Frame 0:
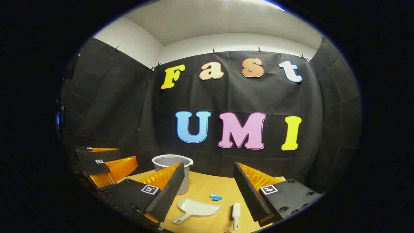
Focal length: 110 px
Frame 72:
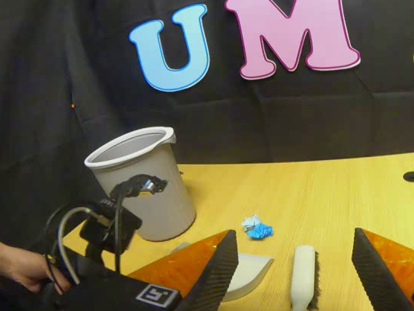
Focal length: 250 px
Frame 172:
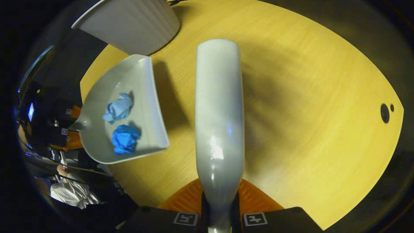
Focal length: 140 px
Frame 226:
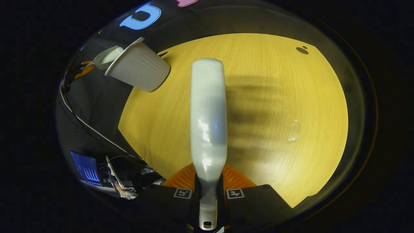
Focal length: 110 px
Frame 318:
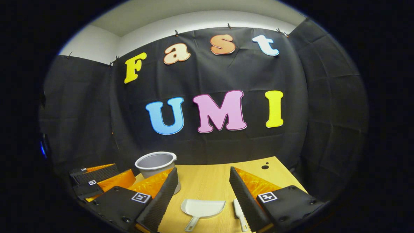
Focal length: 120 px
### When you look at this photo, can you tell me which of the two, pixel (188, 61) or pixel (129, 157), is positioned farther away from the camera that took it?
Pixel (129, 157).

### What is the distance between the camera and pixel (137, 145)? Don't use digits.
Twenty-five inches.

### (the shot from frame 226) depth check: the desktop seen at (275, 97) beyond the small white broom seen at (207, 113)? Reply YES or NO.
YES.

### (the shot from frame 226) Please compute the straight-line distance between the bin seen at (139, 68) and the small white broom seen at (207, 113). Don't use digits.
Fifteen inches.

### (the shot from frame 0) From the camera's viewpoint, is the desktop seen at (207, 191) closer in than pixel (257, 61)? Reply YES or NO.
YES.

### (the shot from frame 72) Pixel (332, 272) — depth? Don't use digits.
Thirteen inches.

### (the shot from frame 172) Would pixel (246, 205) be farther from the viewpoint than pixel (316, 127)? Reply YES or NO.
NO.

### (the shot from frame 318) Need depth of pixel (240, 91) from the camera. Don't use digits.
Nineteen inches.

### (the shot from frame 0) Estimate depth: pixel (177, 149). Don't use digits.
Thirty-four inches.

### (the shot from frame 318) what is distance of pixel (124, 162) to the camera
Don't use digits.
Twenty-seven inches.

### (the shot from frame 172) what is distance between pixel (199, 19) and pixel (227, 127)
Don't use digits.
Ten inches.

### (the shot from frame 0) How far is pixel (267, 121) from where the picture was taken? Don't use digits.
Twenty-six inches.

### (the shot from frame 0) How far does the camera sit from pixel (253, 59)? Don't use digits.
Thirty inches.

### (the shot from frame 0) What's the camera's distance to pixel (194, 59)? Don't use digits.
Thirty-seven inches.

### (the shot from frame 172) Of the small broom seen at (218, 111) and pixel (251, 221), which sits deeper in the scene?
The small broom seen at (218, 111).

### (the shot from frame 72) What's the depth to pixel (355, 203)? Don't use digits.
Nineteen inches.

